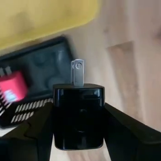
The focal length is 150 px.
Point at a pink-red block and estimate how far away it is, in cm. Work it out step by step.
Pixel: (11, 87)
Edge pixels: (8, 75), (18, 101)
Apparent size = sqrt((18 - 8)^2 + (101 - 75)^2) = 28 px
Physical size: about 4.3 cm
Distance = focal length * physical size / apparent size = 150 * 4.3 / 28 = 23.0 cm
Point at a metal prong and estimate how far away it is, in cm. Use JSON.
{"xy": [77, 72], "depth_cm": 9.5}
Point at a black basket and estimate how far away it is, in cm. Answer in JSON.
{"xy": [37, 69], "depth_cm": 24.6}
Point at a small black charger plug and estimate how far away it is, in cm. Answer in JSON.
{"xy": [78, 99], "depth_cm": 8.8}
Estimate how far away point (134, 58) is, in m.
0.23
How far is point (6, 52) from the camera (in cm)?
23.9
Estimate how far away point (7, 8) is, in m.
0.21
